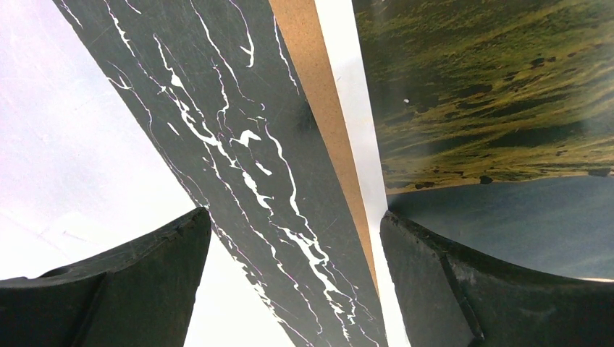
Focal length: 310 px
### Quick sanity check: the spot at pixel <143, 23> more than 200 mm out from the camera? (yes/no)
no

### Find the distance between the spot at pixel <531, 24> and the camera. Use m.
about 0.080 m

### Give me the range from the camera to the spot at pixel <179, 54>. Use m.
about 0.154 m

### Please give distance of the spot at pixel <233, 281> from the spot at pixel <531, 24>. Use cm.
about 29.8 cm

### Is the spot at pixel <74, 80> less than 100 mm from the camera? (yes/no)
no

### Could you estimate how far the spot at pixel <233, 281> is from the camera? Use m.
about 0.309 m

